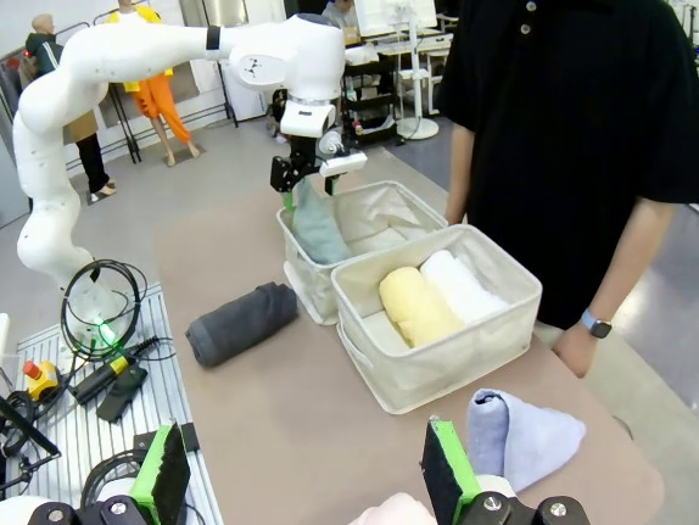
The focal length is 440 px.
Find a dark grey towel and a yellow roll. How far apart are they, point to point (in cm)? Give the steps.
Dark grey towel: at (227, 331), depth ≈ 74.9 cm
Yellow roll: at (419, 311), depth ≈ 70.4 cm
Difference across the image ≈ 32.2 cm
Depth difference = 74.9 − 70.4 = 4.5 cm
Total distance = √(difference across the image² + depth difference²) = √(32.2² + 4.5²) = 32.5 cm
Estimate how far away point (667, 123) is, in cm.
41.6
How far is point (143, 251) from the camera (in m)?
2.697
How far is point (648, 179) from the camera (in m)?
0.482
